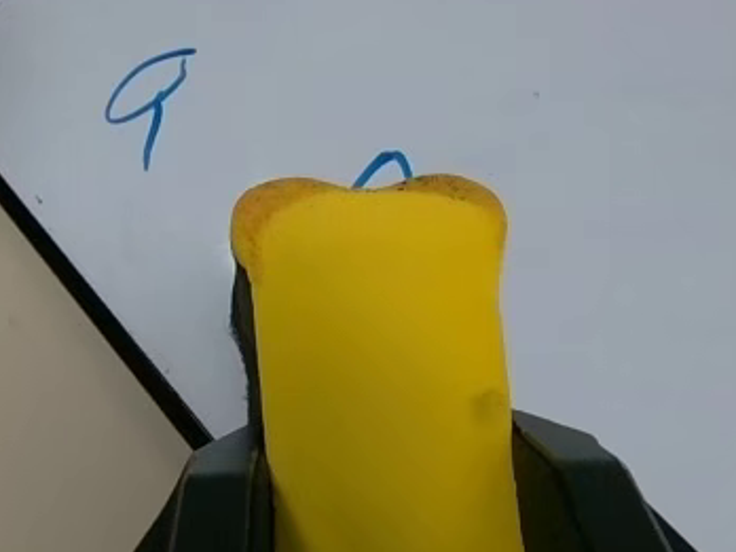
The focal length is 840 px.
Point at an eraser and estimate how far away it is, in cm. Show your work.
Location: (388, 438)
Endpoints: (267, 467), (510, 450)
Size in the image = sqrt((510 - 267)**2 + (467 - 450)**2) = 244 px
Real size ~ 2.6 cm
Depth = focal length * real size / size in the image = 840 * 2.6 / 244 = 9.0 cm
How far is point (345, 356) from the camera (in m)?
0.091
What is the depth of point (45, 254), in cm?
19.7
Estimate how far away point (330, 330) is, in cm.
9.3
